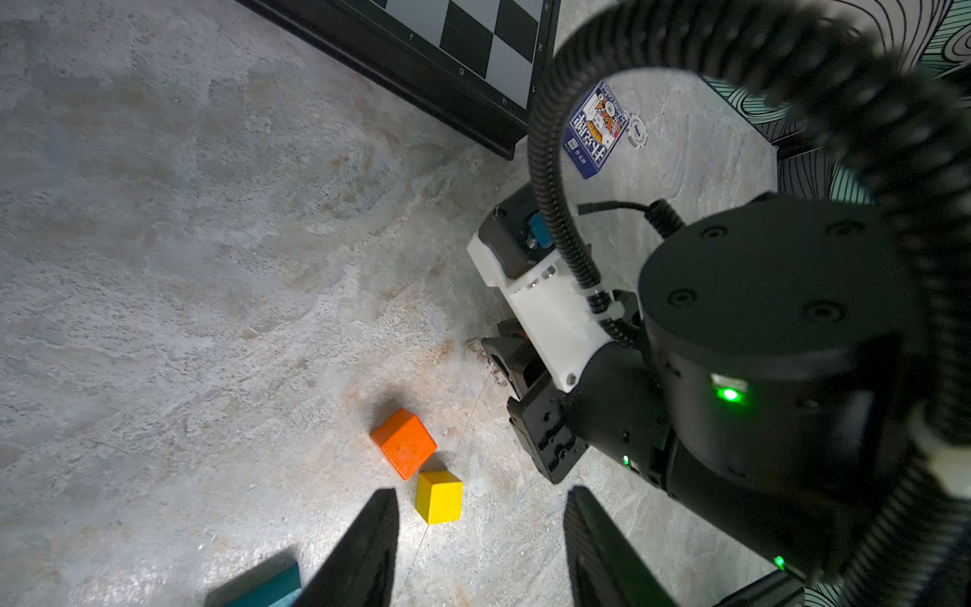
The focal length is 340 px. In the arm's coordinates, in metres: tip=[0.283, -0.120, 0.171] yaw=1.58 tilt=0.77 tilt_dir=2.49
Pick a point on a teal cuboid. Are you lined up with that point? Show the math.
Teal cuboid: pixel (268, 588)
Where the gripper would land if lowered vertically: (358, 411)
Error right in the picture: about -0.049 m
Error up in the picture: about -0.090 m
Picture right, in the arm's axes = (cos(yaw), sin(yaw)) = (cos(1.58), sin(1.58)) = (-0.009, 1.000)
Picture up, in the arm's axes = (-sin(yaw), cos(yaw)) = (-1.000, -0.009)
Move = error right * picture right + error up * picture up = -0.049 * (-0.009, 1.000) + (-0.090) * (-1.000, -0.009) = (0.090, -0.048) m
Goal = tip + move = (0.283, -0.120) + (0.090, -0.048) = (0.373, -0.168) m
Length of the move = sqrt(0.090^2 + (-0.048)^2) = 0.102 m
Lined up (within 0.02 m)? 0.102 >= 0.02, so no
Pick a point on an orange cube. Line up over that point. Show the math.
Orange cube: pixel (404, 443)
Where the gripper would land if lowered vertically: (358, 411)
Error right in the picture: about 0.024 m
Error up in the picture: about -0.017 m
Picture right, in the arm's axes = (cos(yaw), sin(yaw)) = (cos(1.58), sin(1.58)) = (-0.009, 1.000)
Picture up, in the arm's axes = (-sin(yaw), cos(yaw)) = (-1.000, -0.009)
Move = error right * picture right + error up * picture up = 0.024 * (-0.009, 1.000) + (-0.017) * (-1.000, -0.009) = (0.017, 0.024) m
Goal = tip + move = (0.283, -0.120) + (0.017, 0.024) = (0.300, -0.096) m
Length of the move = sqrt(0.017^2 + 0.024^2) = 0.029 m
Lined up before moving (within 0.02 m)? 0.029 >= 0.02, so no
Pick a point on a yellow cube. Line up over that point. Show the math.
Yellow cube: pixel (438, 496)
Where the gripper would land if lowered vertically: (358, 411)
Error right in the picture: about 0.050 m
Error up in the picture: about -0.055 m
Picture right, in the arm's axes = (cos(yaw), sin(yaw)) = (cos(1.58), sin(1.58)) = (-0.009, 1.000)
Picture up, in the arm's axes = (-sin(yaw), cos(yaw)) = (-1.000, -0.009)
Move = error right * picture right + error up * picture up = 0.050 * (-0.009, 1.000) + (-0.055) * (-1.000, -0.009) = (0.055, 0.050) m
Goal = tip + move = (0.283, -0.120) + (0.055, 0.050) = (0.338, -0.070) m
Length of the move = sqrt(0.055^2 + 0.050^2) = 0.074 m
Lined up before moving (within 0.02 m)? 0.074 >= 0.02, so no
